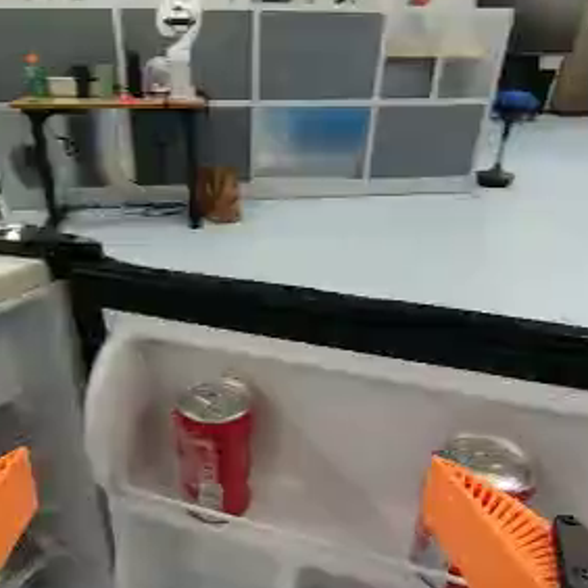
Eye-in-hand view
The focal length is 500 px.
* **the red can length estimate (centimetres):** 10
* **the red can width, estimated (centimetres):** 5
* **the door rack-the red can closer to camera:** red can
